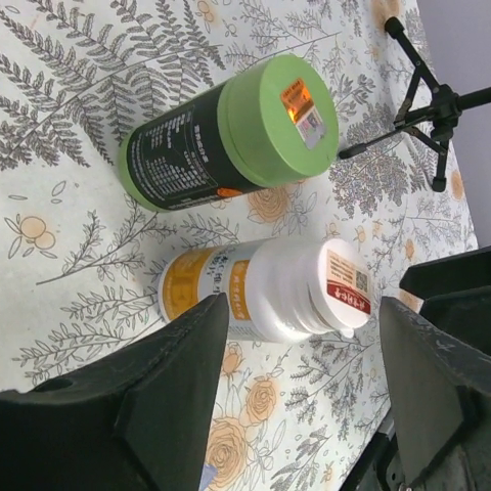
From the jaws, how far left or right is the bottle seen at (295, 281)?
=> left by 0.003 m
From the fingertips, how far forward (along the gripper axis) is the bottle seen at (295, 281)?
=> 0.023 m
